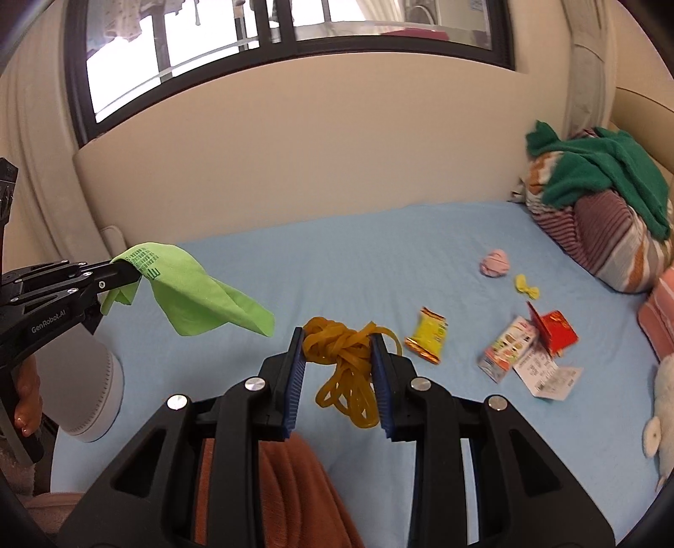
- The spot at pixel column 461, row 412 — depth (m)?
- 0.066 metres.
- What depth would a depth sensor at the camera report for the tiny yellow bow-shaped scrap at column 526, row 288 (m)?
- 0.450 metres.
- I'd like the distance from the camera to the small printed carton at column 508, row 350. Give it in m.
- 0.328 metres.
- whats closer to the camera the balled pink tissue at column 496, row 261 or the white folded paper leaflet at column 547, row 374
- The white folded paper leaflet.
- Can you tell how far the glossy red envelope at column 555, row 331 is from the camera (m)?
- 0.359 metres.
- Is distance camera to the spot at pixel column 384, row 130 smaller than 0.87 metres?
- Yes.
